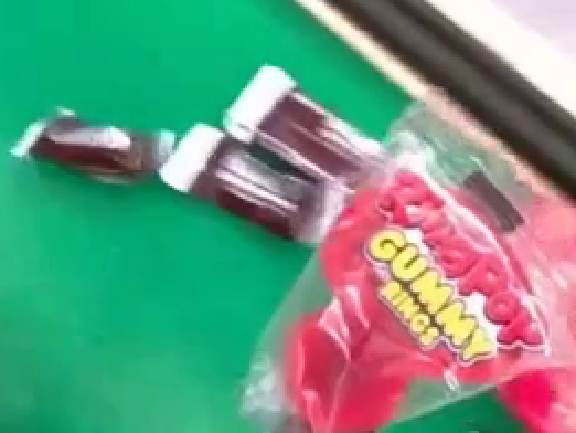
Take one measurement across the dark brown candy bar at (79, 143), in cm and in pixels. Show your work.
Real span ≈ 5.7 cm
Opposite edges: (25, 132), (163, 161)
Apparent span = sqrt((163 - 25)^2 + (161 - 132)^2) = 141 px
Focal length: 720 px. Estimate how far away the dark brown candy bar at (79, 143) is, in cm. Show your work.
Distance = focal length * real span / apparent span = 720 * 5.7 / 141 = 29.1 cm
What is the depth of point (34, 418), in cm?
28.2
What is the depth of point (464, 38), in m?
0.278
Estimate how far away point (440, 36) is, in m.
0.282
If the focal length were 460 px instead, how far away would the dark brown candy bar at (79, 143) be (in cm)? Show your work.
Distance = focal length * real span / apparent span = 460 * 5.7 / 141 = 18.6 cm
